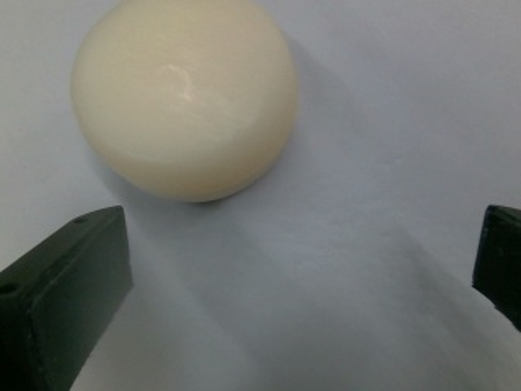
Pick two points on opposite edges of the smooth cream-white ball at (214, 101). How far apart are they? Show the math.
Real size ~ 6.3 cm
Edges: (74, 101), (295, 101)
Apparent size = 295 - 74 = 221 px
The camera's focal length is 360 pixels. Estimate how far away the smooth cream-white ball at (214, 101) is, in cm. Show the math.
Depth = focal length * real size / apparent size = 360 * 6.3 / 221 = 10.3 cm
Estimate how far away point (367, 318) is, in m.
0.113
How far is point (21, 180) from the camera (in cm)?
13.0
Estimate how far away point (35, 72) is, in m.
0.143
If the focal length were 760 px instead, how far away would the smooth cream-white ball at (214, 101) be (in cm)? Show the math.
Depth = focal length * real size / apparent size = 760 * 6.3 / 221 = 21.7 cm
